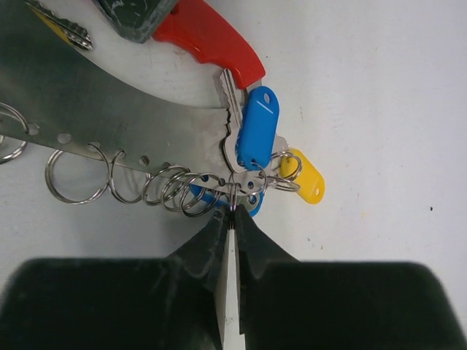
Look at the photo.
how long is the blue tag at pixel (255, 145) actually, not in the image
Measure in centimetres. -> About 4.8 centimetres.
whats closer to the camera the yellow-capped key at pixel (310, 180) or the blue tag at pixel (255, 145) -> The blue tag.
